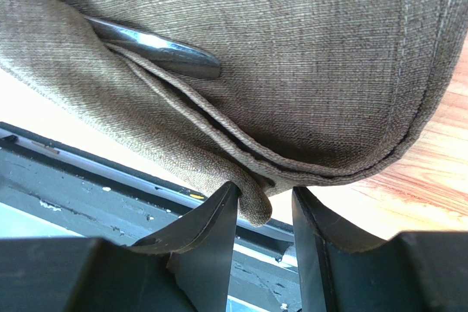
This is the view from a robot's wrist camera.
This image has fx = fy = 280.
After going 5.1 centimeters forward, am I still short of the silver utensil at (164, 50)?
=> no
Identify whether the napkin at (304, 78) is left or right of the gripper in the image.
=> right
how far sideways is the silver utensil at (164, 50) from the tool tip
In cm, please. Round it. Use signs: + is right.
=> -4
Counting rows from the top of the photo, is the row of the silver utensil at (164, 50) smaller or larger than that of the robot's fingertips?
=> smaller
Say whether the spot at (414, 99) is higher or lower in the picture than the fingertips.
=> higher
